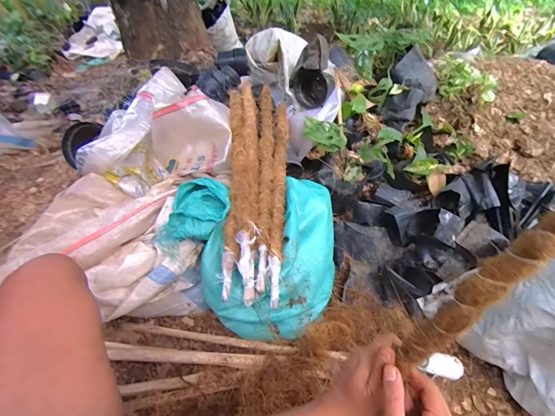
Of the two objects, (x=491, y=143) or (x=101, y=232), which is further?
(x=491, y=143)

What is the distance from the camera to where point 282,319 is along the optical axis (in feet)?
2.25

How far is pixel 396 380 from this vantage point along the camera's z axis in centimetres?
33.9

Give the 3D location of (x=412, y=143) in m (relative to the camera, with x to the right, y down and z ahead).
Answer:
(0.432, -0.208, 0.974)

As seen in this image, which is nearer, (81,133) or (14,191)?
(81,133)

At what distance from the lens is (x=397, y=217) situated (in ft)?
2.63

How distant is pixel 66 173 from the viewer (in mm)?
1189

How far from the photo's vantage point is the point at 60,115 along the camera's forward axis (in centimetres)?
205.2

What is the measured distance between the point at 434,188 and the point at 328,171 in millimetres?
302

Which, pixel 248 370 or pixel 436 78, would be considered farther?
pixel 436 78

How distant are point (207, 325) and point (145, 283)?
198mm

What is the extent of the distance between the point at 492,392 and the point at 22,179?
5.504 feet

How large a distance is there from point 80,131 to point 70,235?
50.6cm

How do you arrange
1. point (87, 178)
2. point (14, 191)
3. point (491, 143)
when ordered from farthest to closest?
point (14, 191), point (491, 143), point (87, 178)

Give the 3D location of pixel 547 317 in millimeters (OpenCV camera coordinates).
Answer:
(484, 197, 545)

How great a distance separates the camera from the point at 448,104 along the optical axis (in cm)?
100.8

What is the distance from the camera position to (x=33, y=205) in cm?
109.7

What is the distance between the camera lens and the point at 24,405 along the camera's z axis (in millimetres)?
371

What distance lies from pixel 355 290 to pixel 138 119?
76.4 cm

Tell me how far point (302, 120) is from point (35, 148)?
1.38 m

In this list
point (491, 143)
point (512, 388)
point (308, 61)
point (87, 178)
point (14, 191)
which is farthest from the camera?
point (14, 191)

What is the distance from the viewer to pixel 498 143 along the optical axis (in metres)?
1.00

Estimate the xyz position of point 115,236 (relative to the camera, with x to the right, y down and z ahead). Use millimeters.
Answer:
(-361, 63, 678)
